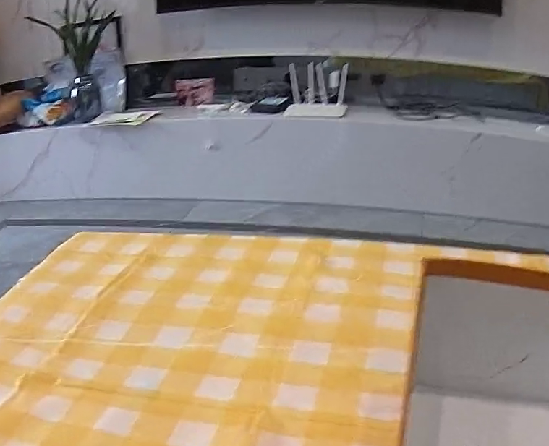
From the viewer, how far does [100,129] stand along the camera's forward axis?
185.2cm

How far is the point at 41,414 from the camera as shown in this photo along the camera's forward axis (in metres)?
0.369

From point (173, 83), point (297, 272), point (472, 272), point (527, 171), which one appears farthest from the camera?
point (173, 83)

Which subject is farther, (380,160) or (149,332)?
(380,160)

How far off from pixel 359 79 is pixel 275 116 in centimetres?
34.2

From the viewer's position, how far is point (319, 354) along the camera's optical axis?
0.428m

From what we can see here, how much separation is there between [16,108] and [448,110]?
162.8cm

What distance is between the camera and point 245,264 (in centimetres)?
57.8

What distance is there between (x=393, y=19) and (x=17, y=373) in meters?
1.637

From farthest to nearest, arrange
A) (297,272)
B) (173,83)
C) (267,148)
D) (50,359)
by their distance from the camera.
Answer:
(173,83), (267,148), (297,272), (50,359)

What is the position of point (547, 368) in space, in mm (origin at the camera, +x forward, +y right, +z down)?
(332, 191, 96)

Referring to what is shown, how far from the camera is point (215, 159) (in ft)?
5.896

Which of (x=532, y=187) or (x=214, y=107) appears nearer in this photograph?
(x=532, y=187)

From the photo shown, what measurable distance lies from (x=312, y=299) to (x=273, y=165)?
4.186ft

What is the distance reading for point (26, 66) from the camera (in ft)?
6.807

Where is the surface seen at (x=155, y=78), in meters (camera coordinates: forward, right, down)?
(2.007, -0.461, -0.569)

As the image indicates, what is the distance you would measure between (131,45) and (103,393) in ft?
5.952

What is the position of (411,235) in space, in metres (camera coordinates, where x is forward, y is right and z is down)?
(1.537, 0.395, 0.030)

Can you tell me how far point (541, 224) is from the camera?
1593 mm

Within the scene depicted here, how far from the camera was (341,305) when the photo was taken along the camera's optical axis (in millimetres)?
494

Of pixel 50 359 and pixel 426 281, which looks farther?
pixel 50 359

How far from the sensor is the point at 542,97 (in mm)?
1676

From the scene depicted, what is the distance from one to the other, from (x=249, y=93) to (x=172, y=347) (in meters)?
1.576
